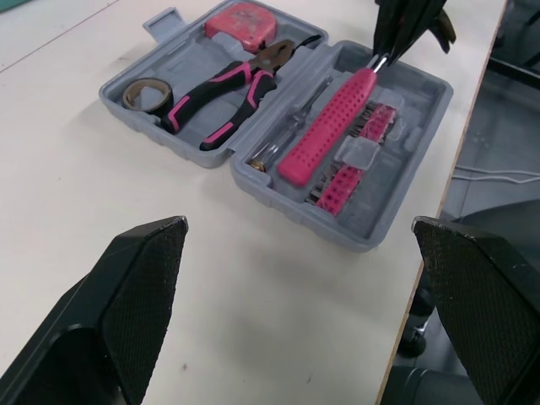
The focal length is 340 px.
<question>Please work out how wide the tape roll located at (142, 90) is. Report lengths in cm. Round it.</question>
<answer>Edge to edge, the tape roll located at (142, 90) spans 4 cm.</answer>
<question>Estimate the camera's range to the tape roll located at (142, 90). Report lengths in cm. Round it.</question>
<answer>The tape roll located at (142, 90) is at a depth of 28 cm.</answer>
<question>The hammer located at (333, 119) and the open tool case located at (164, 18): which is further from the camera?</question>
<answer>Of the hammer located at (333, 119) and the open tool case located at (164, 18), the one sitting further away is the open tool case.</answer>
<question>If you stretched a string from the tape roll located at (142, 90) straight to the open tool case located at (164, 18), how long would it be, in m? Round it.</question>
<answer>The actual distance between the tape roll located at (142, 90) and the open tool case located at (164, 18) is close to 0.08 m.</answer>
